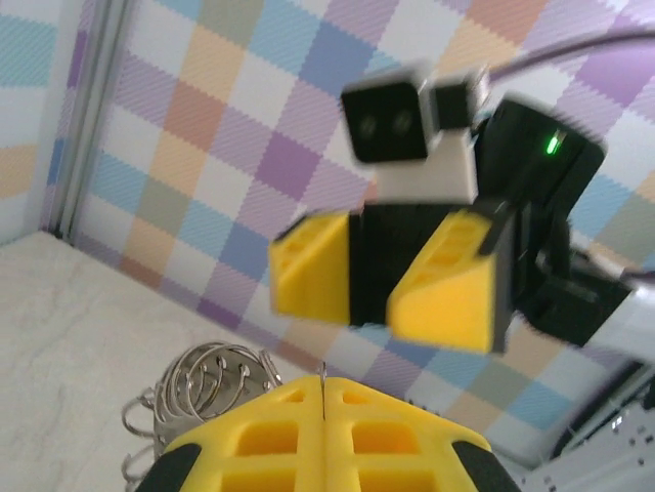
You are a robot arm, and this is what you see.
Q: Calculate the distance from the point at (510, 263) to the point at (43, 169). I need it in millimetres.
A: About 741 millimetres
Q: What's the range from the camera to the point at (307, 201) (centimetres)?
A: About 67.9 centimetres
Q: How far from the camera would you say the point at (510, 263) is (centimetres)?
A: About 15.8 centimetres
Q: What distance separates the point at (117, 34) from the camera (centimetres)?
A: About 61.2 centimetres
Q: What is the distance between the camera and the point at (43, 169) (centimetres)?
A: About 65.5 centimetres
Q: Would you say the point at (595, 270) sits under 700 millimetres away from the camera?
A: Yes
